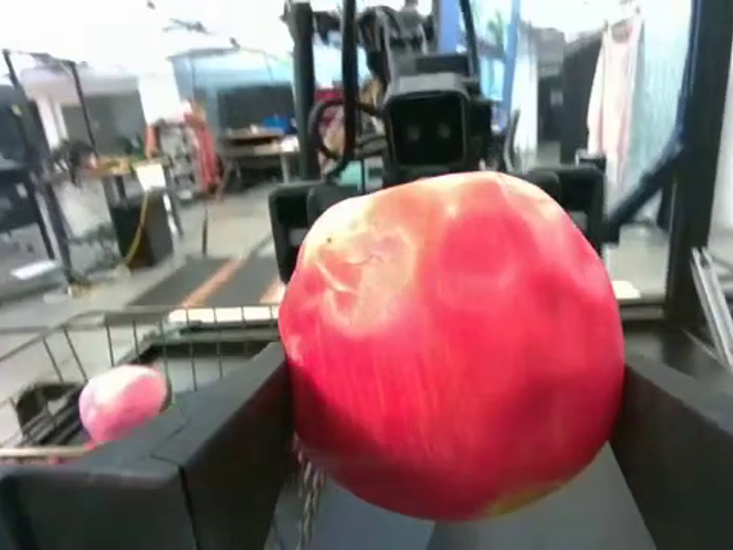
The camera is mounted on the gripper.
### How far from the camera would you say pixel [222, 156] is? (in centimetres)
About 499.8 centimetres

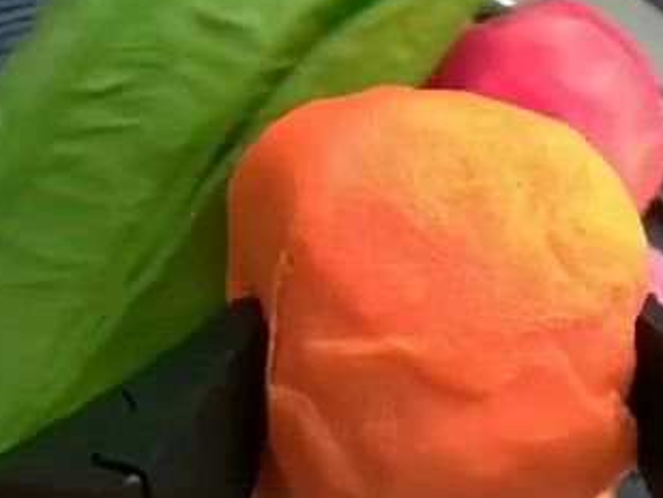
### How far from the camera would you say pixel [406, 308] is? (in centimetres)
About 8.3 centimetres

